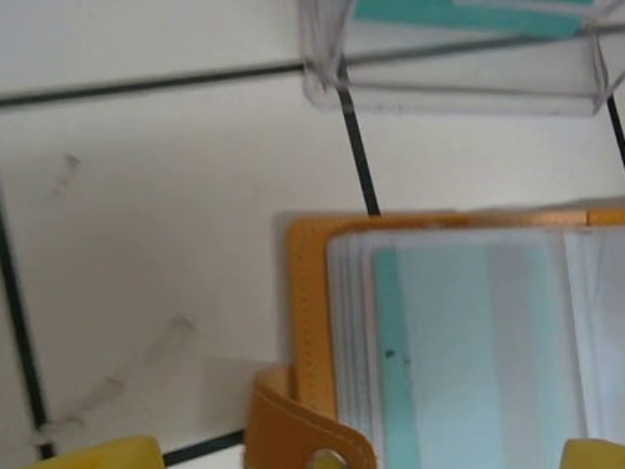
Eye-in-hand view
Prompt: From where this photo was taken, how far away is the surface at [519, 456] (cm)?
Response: Its depth is about 16.4 cm.

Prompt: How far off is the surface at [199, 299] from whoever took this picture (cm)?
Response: Maybe 16.0 cm.

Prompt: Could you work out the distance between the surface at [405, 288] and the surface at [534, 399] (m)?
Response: roughly 0.053 m

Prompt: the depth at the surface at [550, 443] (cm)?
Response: It's roughly 16.8 cm from the lens.

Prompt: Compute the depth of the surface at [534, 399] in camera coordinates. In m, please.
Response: About 0.169 m from the camera.

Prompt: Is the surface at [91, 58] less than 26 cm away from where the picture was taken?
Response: Yes

